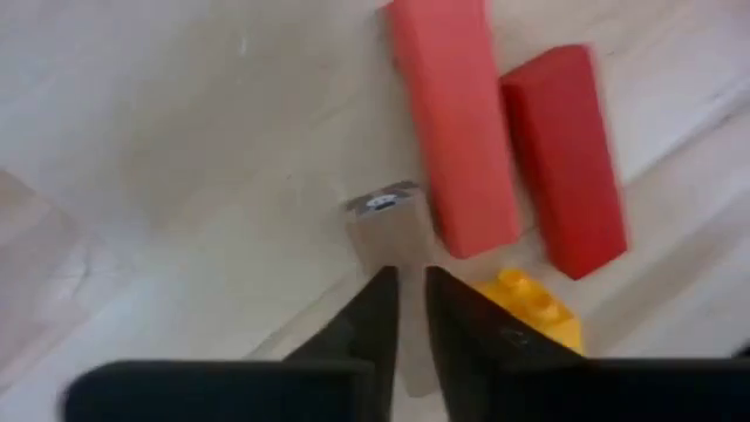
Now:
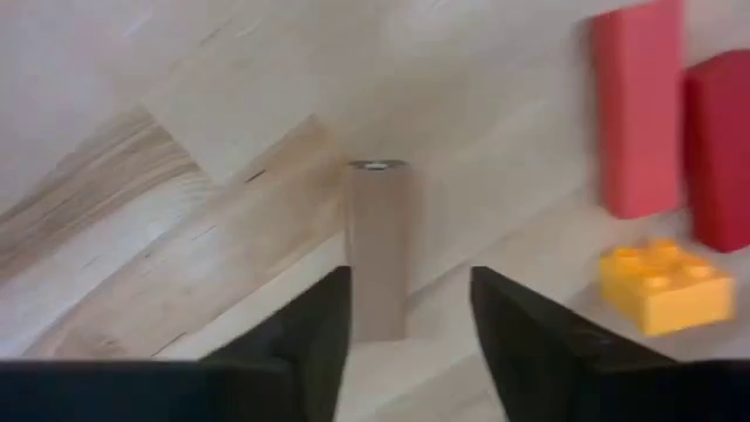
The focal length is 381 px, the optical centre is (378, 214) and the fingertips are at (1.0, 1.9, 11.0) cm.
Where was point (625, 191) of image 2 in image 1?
[455, 222]
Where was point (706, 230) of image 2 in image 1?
[557, 255]
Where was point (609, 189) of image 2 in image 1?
[438, 220]
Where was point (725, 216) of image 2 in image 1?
[571, 237]
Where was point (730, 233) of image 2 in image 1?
[580, 257]
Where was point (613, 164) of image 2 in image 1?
[436, 188]
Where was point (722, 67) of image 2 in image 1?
[546, 66]
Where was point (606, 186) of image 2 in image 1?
[435, 218]
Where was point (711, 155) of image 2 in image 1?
[549, 171]
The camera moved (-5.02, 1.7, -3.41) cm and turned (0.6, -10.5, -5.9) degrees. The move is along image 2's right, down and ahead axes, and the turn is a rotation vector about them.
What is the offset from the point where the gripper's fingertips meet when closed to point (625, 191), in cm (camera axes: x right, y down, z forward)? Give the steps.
In image 1: (455, 222)
Lens distortion: small
Without the rotation = (455, 222) rotated by (-0.6, 10.5, 5.9) degrees = (530, 239)
Disparity in x = 530 - 625 = -95 px
Pixels from centre = 530 - 378 = 152 px
Depth = (focal length * move right - pixels from centre * move ahead) / disparity = (381 * (-5.02) - 152 * (-3.41)) / (-95) = (-1912.62 - (-518.32)) / (-95) = -1394.3 / (-95) = 14.7 cm
Right of the camera = (x - centre x) * depth / focal length = (625 - 378) * 14.7 / 381 = 9.5 cm
Down from the camera = (y - centre y) * depth / focal length = (191 - 214) * 14.7 / 381 = -0.9 cm
Offset = (right, down, depth) - fingertips = (9.5, -0.9, 14.7) - (1.0, 1.9, 11.0) = (8.5, -2.8, 3.7) cm
Between the fingers? no
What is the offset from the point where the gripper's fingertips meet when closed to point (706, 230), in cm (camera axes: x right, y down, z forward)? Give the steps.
In image 1: (557, 255)
Lens distortion: small
Without the rotation = (557, 255) rotated by (-0.6, 10.5, 5.9) degrees = (645, 288)
Disparity in x = 645 - 706 = -61 px
Pixels from centre = 645 - 378 = 267 px
Depth = (focal length * move right - pixels from centre * move ahead) / disparity = (381 * (-5.02) - 267 * (-3.41)) / (-61) = (-1912.62 - (-910.47)) / (-61) = -1002.15 / (-61) = 16.4 cm
Right of the camera: about 14.3 cm
Down from the camera: about 0.7 cm
Offset = (right, down, depth) - fingertips = (14.3, 0.7, 16.4) - (1.0, 1.9, 11.0) = (13.3, -1.2, 5.4) cm
Between the fingers? no
